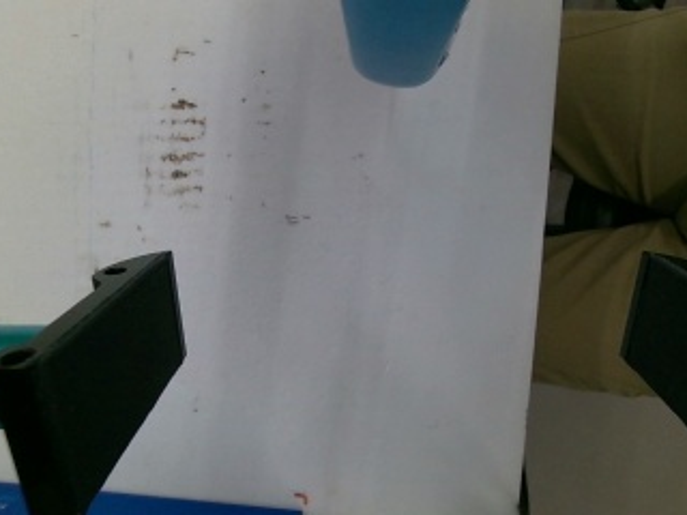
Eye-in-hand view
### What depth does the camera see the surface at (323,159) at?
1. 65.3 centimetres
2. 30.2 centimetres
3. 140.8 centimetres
2

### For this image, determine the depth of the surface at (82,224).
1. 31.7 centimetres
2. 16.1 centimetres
1

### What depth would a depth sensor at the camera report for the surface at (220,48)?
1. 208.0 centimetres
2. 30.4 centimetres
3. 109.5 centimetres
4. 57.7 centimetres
2

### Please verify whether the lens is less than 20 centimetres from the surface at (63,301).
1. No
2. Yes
1

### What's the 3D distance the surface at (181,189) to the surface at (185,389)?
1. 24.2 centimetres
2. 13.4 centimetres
2

